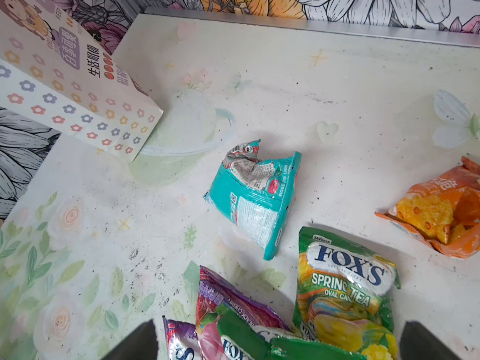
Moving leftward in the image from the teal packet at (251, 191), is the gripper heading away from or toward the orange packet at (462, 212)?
away from
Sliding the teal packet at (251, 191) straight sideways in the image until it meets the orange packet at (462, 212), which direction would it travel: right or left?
right
